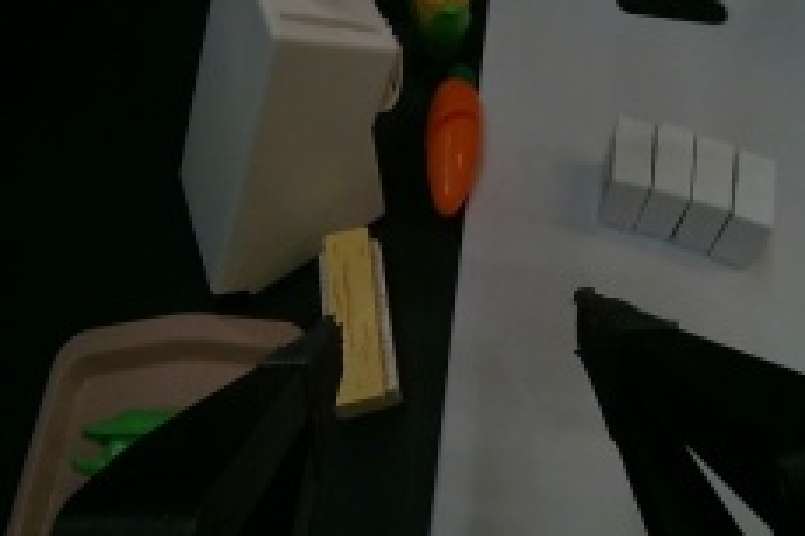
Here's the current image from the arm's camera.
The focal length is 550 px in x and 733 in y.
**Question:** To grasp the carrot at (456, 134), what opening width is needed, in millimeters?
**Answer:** 34 mm.

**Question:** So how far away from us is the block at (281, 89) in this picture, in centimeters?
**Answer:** 24.1 cm.

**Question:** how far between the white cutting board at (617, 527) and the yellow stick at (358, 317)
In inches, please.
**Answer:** 6.0 in.

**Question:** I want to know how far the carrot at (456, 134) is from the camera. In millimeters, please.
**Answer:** 328 mm.

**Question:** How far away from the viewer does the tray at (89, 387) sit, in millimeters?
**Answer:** 298 mm.

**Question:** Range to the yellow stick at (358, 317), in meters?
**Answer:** 0.282 m.

